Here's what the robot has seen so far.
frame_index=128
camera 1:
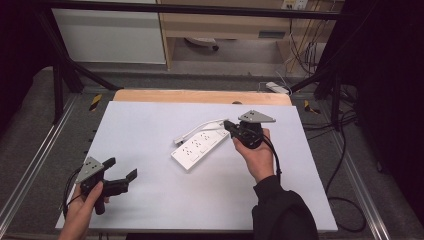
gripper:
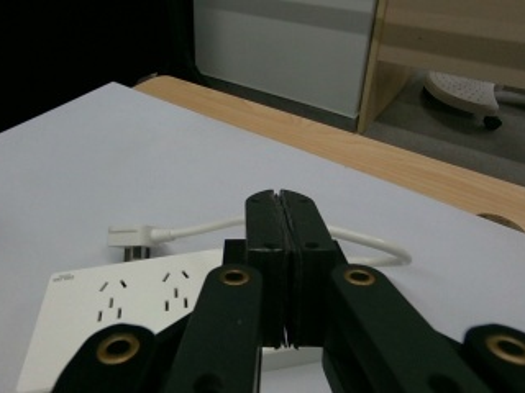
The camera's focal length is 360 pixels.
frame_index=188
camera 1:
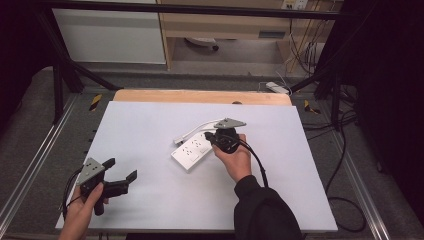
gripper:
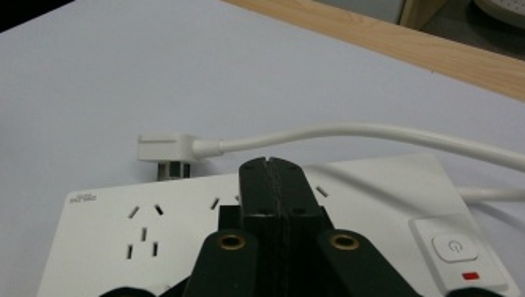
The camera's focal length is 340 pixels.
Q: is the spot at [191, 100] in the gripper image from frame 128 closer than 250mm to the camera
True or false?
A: false
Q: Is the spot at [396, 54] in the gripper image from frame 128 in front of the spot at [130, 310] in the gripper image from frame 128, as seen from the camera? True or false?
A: false
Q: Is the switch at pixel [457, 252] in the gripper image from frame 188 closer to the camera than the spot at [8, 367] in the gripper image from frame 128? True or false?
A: true
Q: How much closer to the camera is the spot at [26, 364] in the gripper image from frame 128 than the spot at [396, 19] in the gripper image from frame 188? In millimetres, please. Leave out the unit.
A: 1128
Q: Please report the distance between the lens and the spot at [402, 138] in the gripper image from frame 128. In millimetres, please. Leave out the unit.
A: 1496
